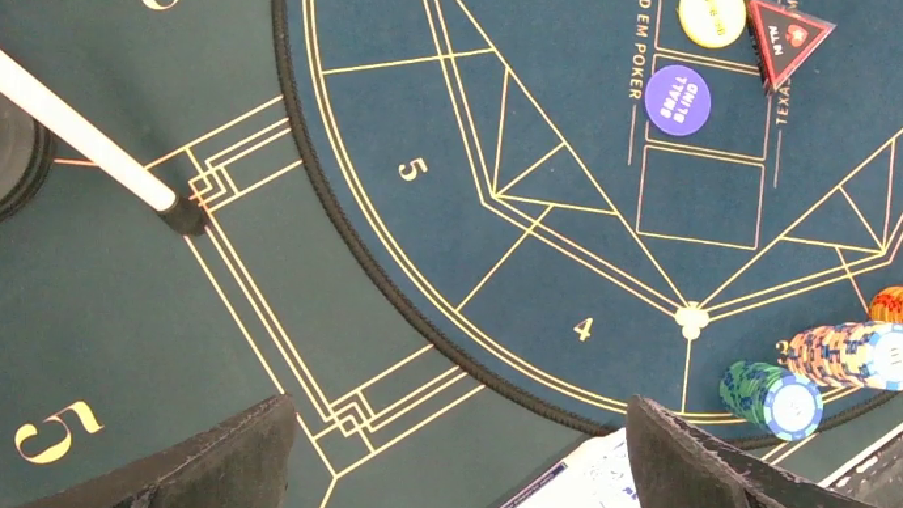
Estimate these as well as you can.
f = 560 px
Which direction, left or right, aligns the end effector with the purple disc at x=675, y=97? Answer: right
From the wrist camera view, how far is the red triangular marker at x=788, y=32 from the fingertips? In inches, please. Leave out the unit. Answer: 15.3
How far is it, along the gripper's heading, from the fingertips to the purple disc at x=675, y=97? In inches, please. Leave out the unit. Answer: 10.9
